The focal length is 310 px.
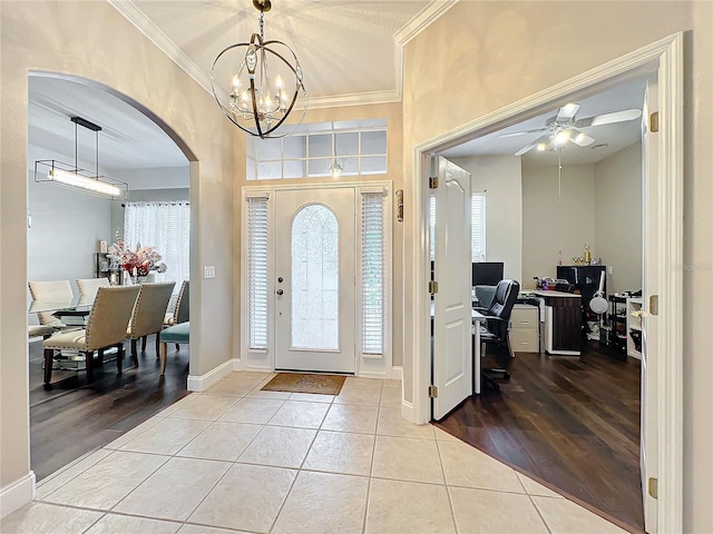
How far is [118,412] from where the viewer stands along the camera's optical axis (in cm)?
262

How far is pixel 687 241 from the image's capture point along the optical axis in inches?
48.0

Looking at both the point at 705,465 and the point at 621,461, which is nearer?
the point at 705,465

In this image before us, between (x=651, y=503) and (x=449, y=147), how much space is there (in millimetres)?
2216

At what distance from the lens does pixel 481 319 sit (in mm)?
2982

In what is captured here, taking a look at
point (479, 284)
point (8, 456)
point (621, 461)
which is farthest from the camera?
point (479, 284)

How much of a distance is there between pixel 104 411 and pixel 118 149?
13.8ft

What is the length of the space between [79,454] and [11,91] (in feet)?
7.05

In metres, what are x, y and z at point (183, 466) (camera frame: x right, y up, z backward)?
(-1.05, -1.22, -1.91)

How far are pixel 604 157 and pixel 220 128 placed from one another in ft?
19.6

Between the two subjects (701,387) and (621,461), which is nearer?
(701,387)

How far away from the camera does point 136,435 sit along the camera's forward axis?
2.25m

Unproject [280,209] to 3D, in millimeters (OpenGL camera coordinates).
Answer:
(-861, 648, -3539)

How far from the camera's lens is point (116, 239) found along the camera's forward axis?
6.16m

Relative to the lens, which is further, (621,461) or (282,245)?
(282,245)

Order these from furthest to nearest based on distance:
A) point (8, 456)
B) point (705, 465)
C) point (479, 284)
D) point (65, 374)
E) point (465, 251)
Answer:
point (479, 284) > point (65, 374) > point (465, 251) > point (8, 456) > point (705, 465)

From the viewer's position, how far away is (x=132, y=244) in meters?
6.10

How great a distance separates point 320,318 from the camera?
3.53 m

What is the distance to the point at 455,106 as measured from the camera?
211cm

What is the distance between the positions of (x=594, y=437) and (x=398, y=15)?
3.37m

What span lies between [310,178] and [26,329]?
8.44ft

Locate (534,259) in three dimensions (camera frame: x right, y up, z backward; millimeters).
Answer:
(3179, 130, -5609)

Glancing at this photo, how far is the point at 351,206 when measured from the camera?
341cm
